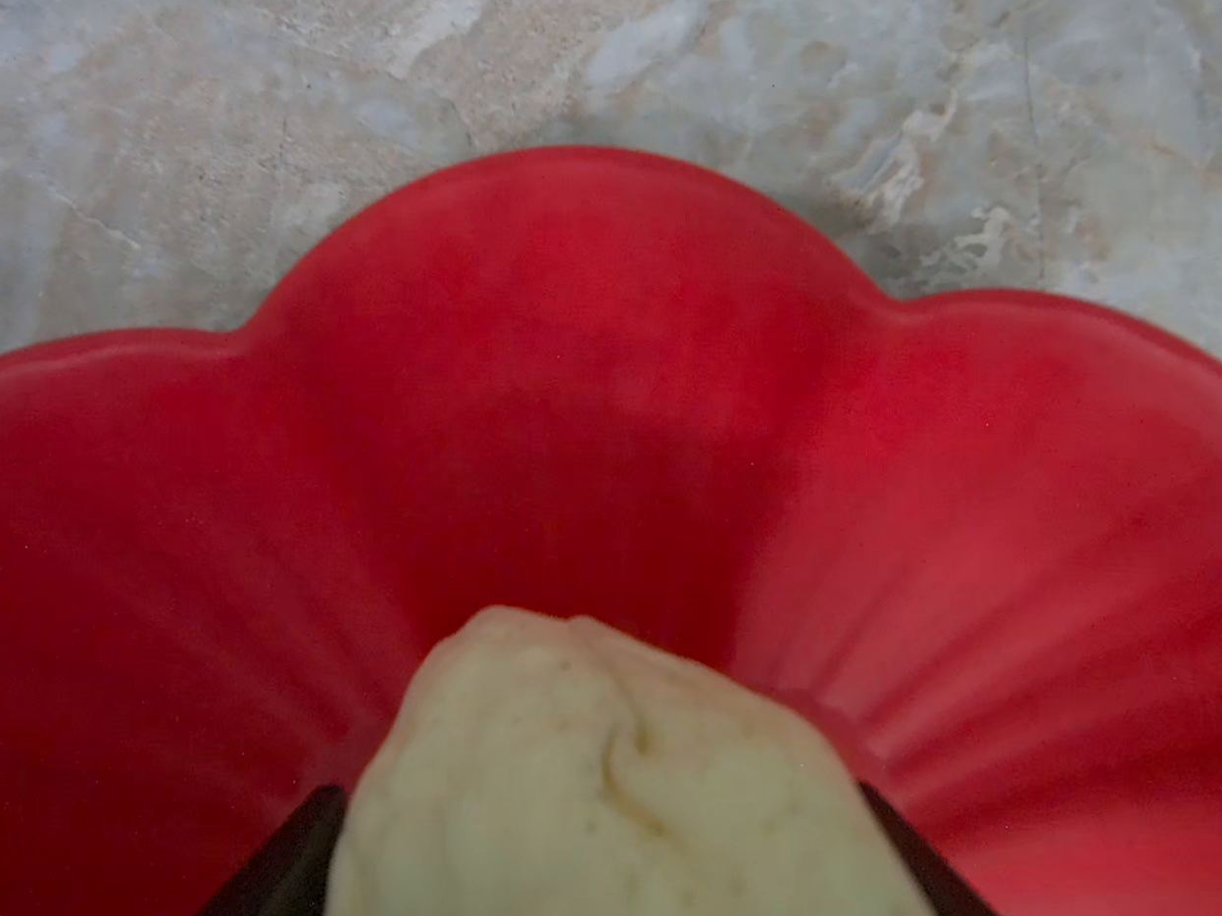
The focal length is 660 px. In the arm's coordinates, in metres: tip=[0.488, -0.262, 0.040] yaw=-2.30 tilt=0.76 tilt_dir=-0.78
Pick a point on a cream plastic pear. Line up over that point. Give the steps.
Cream plastic pear: at (610, 833)
Where the gripper would land: (585, 816)
Offset right in the image ≈ 0.002 m
Offset up in the image ≈ 0.004 m
Image right, in the arm's axes = (cos(yaw), sin(yaw)) = (cos(-2.30), sin(-2.30)) = (-0.666, -0.746)
Image up, in the arm's axes = (-sin(yaw), cos(yaw)) = (0.746, -0.666)
Move = offset right * image right + offset up * image up = 0.002 * (-0.666, -0.746) + 0.004 * (0.746, -0.666) = (0.002, -0.004) m
Target = tip + move = (0.488, -0.262) + (0.002, -0.004) = (0.490, -0.266) m
Length of the move = sqrt(0.002^2 + (-0.004)^2) = 0.004 m
Lined up before the move (within 0.02 m)? 0.004 < 0.02, so yes
